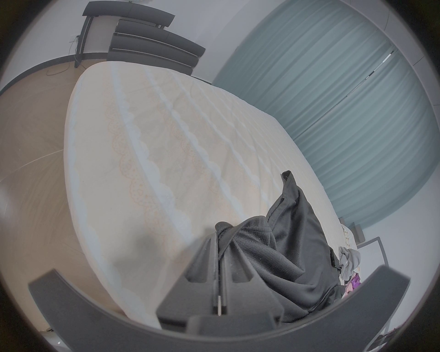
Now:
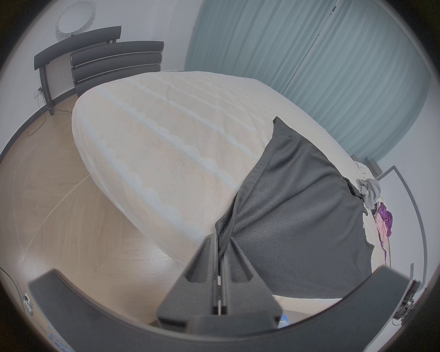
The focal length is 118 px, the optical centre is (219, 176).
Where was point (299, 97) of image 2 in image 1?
[308, 148]
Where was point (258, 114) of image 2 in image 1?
[266, 160]
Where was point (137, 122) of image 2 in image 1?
[120, 124]
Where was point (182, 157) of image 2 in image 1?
[148, 200]
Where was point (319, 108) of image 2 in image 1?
[324, 164]
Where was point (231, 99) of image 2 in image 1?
[244, 132]
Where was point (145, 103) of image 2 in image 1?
[144, 102]
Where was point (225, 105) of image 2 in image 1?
[235, 138]
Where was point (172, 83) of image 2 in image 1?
[189, 92]
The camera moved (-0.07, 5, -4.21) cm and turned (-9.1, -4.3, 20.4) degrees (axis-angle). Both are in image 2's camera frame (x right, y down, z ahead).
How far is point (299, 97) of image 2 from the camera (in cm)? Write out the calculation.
Match in image 1: (308, 148)
Lens distortion: too large to triangulate
Depth ≈ 110.9 cm
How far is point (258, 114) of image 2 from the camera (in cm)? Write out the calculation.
Match in image 1: (266, 160)
Lens distortion: too large to triangulate
Depth ≈ 30.8 cm
